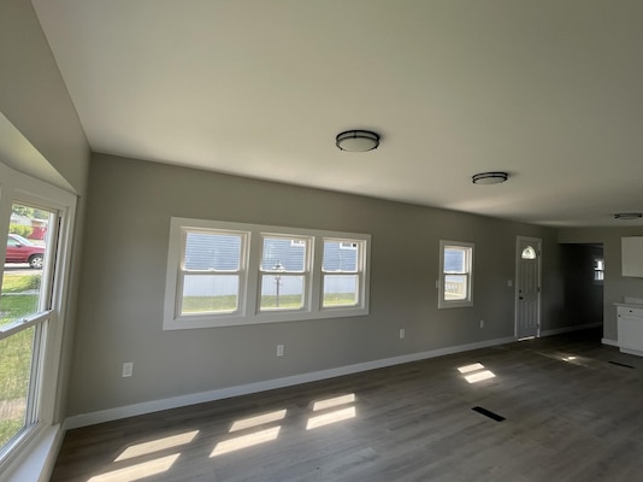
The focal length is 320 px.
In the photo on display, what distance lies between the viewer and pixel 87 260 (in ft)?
9.10

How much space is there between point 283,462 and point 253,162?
98.6 inches

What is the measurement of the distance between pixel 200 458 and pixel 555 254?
317 inches

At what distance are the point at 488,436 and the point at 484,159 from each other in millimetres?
2426

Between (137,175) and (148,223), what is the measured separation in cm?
47

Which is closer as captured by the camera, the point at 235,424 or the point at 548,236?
the point at 235,424

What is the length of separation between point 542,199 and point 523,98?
3129 millimetres

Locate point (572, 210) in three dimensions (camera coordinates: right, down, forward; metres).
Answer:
(3.78, -0.48, 4.97)

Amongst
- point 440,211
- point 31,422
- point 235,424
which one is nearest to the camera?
point 31,422

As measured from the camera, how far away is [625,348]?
604 centimetres

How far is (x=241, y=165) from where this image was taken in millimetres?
3107

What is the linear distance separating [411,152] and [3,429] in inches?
126

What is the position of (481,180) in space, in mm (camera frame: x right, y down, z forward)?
(1584, -615, 3238)

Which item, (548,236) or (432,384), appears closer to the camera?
(432,384)

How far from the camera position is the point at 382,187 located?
12.8ft

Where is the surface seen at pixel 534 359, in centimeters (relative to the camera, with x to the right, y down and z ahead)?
(341, 190, 532)

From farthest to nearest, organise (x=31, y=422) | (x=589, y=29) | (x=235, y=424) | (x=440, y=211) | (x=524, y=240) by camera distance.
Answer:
(x=524, y=240) > (x=440, y=211) > (x=235, y=424) > (x=31, y=422) > (x=589, y=29)

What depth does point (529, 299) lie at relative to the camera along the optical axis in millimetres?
6831

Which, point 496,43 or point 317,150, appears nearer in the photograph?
point 496,43

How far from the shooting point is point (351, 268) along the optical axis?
14.6 feet

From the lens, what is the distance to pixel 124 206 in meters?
2.93

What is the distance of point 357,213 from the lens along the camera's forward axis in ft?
14.5

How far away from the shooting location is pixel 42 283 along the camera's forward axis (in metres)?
2.08
